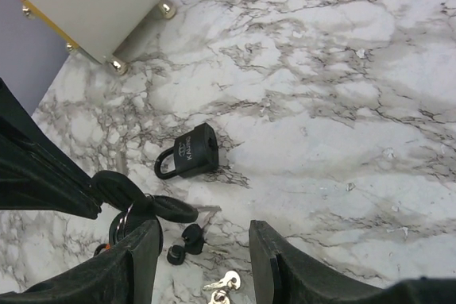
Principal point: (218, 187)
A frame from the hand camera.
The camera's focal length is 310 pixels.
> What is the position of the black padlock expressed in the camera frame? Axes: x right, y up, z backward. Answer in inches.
(-1.3, 1.6, -14.3)
